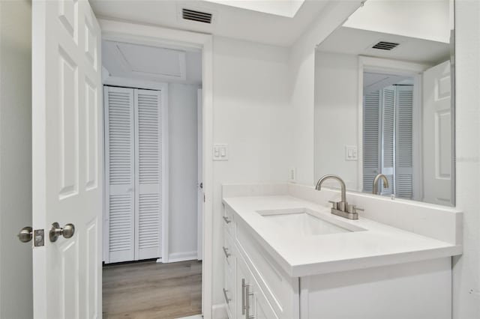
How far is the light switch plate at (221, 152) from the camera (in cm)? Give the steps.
Opposite edges: (220, 143), (220, 160)
Real size ≈ 12.8 cm
Size in pixels = 160 − 143 = 17 px
Focal length ≈ 220 px
Depth = focal length × real size ÷ size in pixels = 220 × 12.8 ÷ 17 = 165.6 cm
